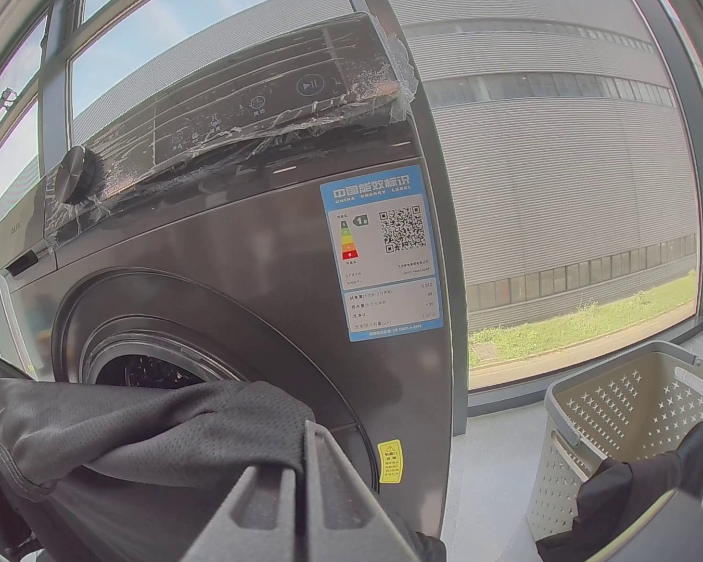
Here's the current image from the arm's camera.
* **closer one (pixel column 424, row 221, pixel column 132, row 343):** Pixel column 424, row 221
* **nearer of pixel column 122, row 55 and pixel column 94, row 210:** Pixel column 94, row 210
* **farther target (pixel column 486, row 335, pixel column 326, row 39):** Pixel column 486, row 335
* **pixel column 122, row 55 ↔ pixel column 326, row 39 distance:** 148.0cm
